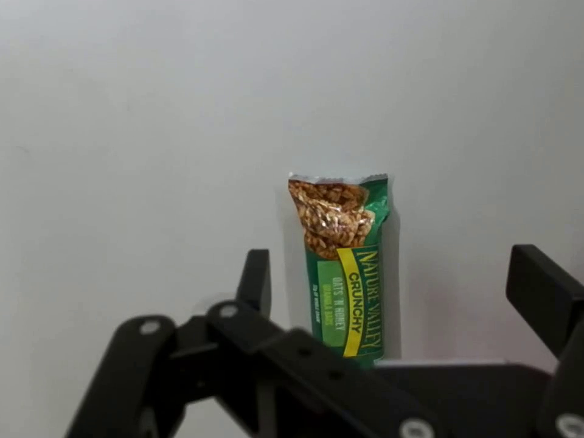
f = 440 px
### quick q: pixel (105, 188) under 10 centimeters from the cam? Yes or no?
no

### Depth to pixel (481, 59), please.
22.8 centimeters

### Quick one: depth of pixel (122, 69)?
23.5 centimeters

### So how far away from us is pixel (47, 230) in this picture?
26.1 centimeters

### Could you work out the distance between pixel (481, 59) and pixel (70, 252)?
25.3 centimeters

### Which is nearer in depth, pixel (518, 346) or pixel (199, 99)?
pixel (199, 99)

